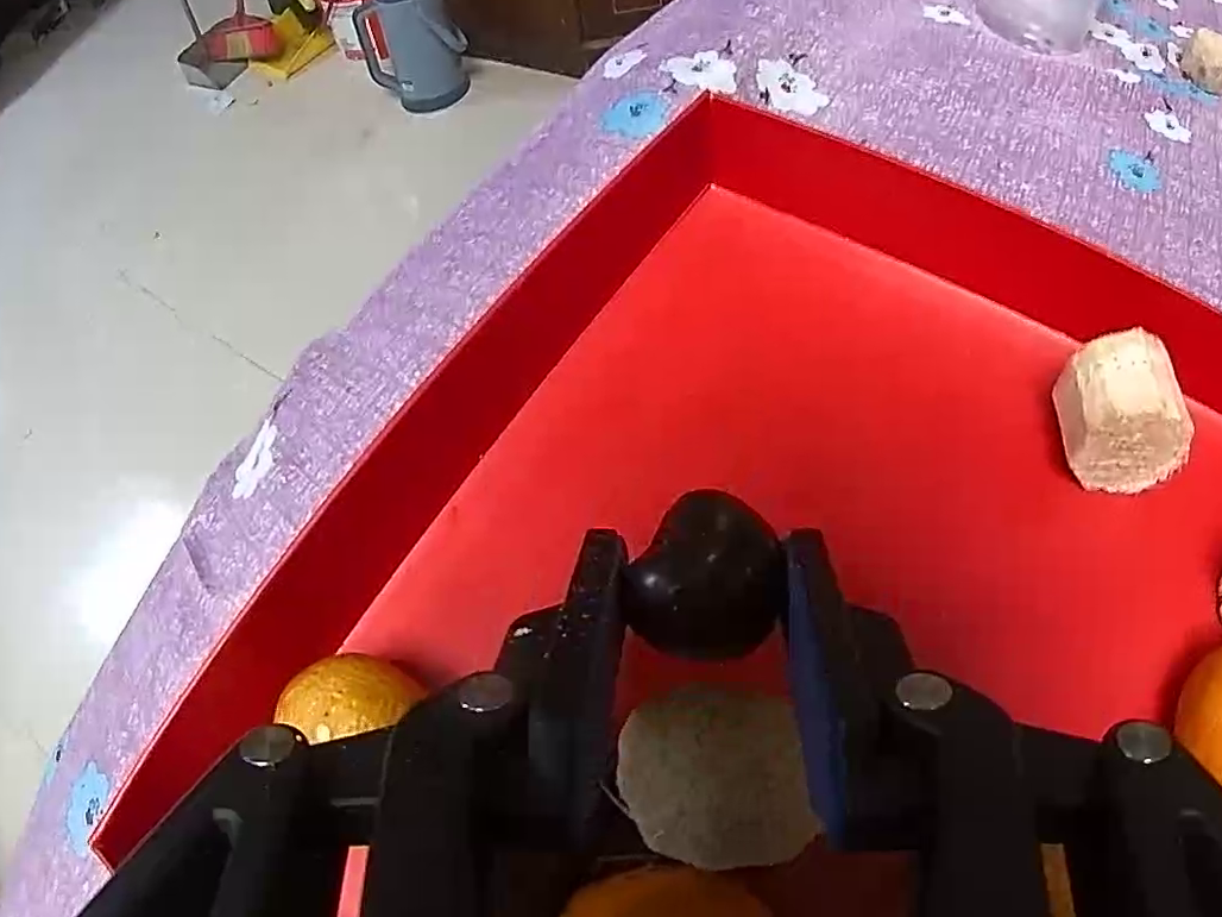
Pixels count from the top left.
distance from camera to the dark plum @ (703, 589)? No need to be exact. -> 4 inches
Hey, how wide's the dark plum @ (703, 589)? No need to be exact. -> 1 inch
